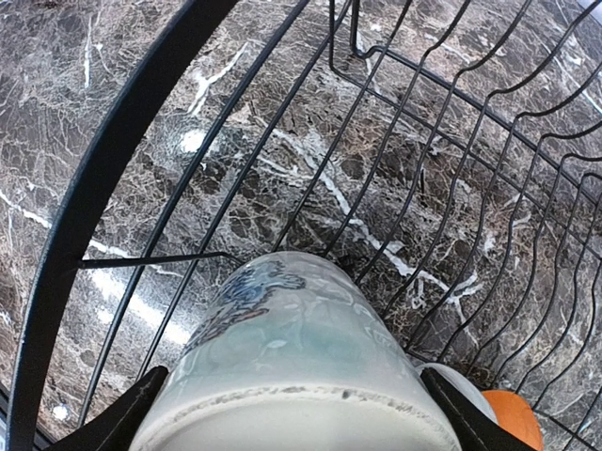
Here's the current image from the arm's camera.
Query: How far off is pixel (47, 318) from whoever took this picture?
Result: 0.062 metres
Query: I need to know: is pixel (162, 304) over 0.4 metres from the camera?
Result: no
Query: Work out how far pixel (380, 287) is from the camera's viewpoint.
Result: 0.207 metres
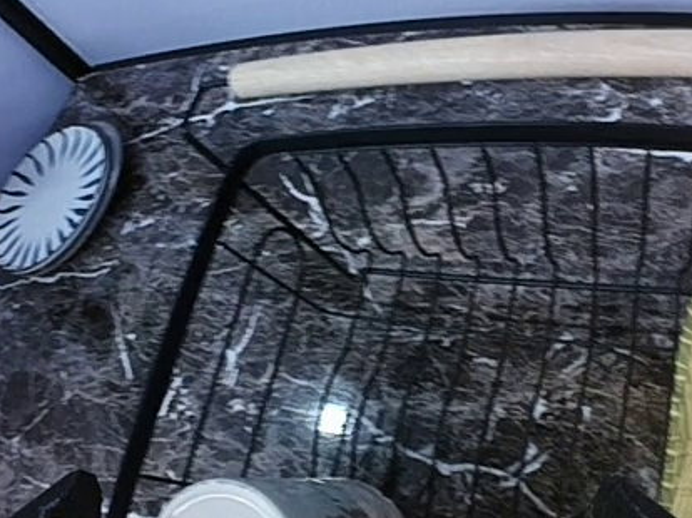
Query: How far off is pixel (378, 283) from whoever took this picture?
Result: 0.422 metres
Query: I need to know: is pixel (482, 411) over 0.1 metres from the camera?
Result: yes
Query: Work out how far pixel (617, 261) is from the camera's viewpoint.
Result: 0.352 metres
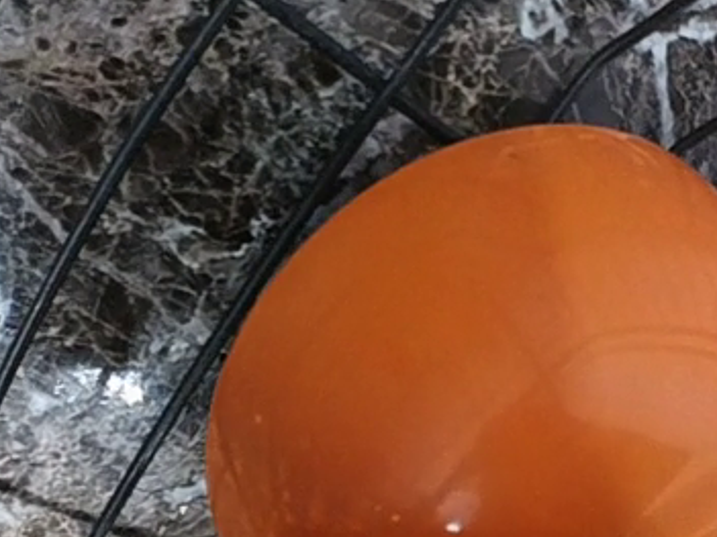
Query: How far off is pixel (352, 235) from whoever took this picture?
Result: 0.095 metres
Query: I need to know: is pixel (701, 417) over 0.1 metres from the camera?
Result: no
Query: Work out how far pixel (624, 203) is from the camera's viewpoint.
Result: 0.092 metres
